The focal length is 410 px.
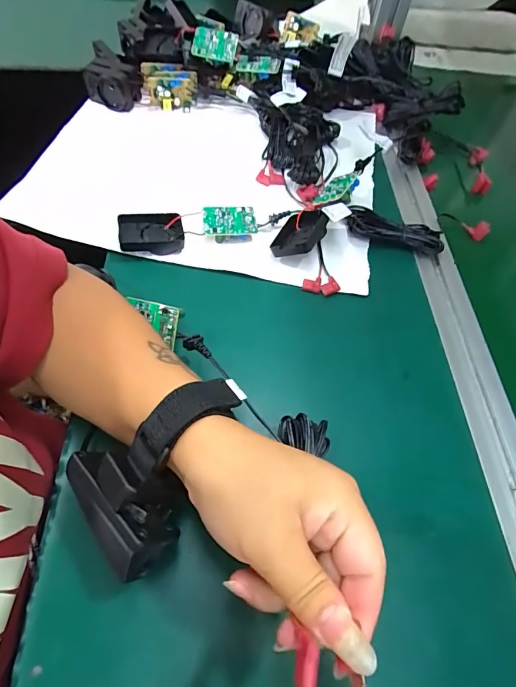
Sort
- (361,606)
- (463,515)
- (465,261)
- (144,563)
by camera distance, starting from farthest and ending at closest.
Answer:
(465,261) → (463,515) → (144,563) → (361,606)

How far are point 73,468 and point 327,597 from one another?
5.73 inches

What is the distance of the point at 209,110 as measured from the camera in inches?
21.15

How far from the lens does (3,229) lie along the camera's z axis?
251 mm

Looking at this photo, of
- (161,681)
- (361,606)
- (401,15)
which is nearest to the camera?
(361,606)

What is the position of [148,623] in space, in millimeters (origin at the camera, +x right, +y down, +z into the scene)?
(-63, 161, 236)

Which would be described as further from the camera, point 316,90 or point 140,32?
point 140,32

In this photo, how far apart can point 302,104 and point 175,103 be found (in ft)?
0.55

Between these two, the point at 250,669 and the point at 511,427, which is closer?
the point at 250,669

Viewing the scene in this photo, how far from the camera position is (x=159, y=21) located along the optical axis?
583mm

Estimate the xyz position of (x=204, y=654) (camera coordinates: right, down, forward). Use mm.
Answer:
(-30, 174, 229)

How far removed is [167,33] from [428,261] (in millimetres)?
449

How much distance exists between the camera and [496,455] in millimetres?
306

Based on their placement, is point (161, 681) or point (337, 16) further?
point (337, 16)

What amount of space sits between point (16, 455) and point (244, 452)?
0.14m

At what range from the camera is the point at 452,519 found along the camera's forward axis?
0.28 m

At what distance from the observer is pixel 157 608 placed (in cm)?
24.0

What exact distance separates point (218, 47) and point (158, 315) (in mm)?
386

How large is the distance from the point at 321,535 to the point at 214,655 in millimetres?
116

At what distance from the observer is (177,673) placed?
8.85 inches

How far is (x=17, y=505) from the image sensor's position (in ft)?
0.73

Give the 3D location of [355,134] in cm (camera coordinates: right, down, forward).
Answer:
(11.6, -25.0, 48.9)

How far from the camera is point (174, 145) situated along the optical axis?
0.59 metres
